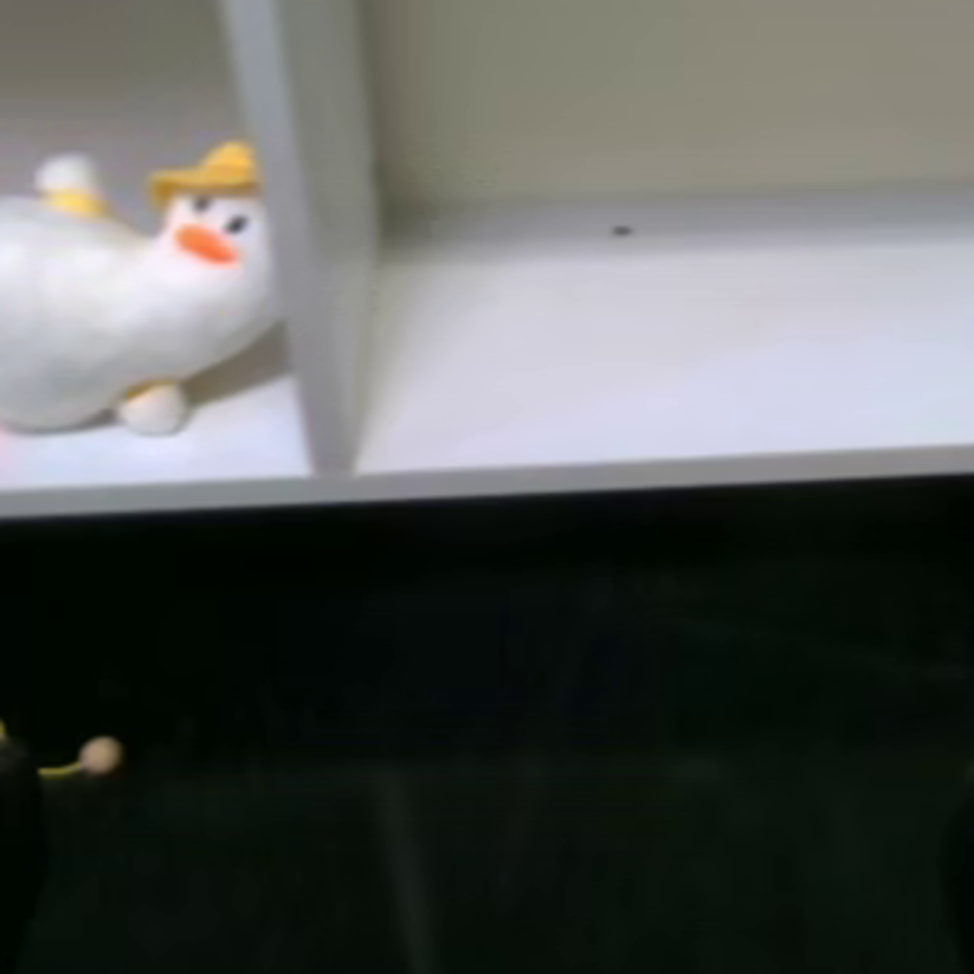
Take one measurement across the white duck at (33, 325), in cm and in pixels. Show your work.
True span ≈ 7.3 cm
Opposite edges: (23, 198), (42, 427)
Span in pixels = √((42 - 23)² + (427 - 198)²) = 230 px
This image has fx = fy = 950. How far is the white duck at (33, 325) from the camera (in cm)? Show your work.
Distance = focal length × true span / span in pixels = 950 × 7.3 / 230 = 30.2 cm
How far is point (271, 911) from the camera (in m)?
0.29
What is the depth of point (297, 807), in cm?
31.8
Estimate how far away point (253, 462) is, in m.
0.31
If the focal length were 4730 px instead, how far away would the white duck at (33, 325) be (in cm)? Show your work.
Distance = focal length × true span / span in pixels = 4730 × 7.3 / 230 = 150.1 cm
